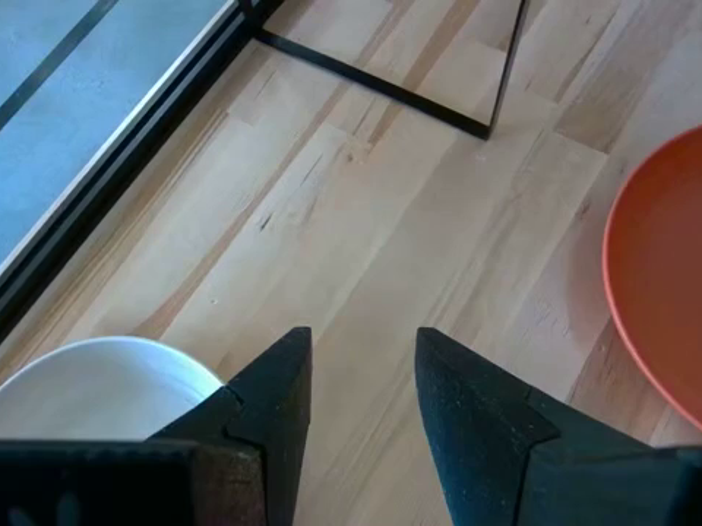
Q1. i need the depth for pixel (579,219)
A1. approx. 0.302 meters

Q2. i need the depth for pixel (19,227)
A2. approx. 1.380 meters

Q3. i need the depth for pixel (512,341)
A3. approx. 0.281 meters

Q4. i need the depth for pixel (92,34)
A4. approx. 1.621 meters

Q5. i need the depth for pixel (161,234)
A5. approx. 0.328 meters

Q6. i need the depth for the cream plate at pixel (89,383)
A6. approx. 0.296 meters

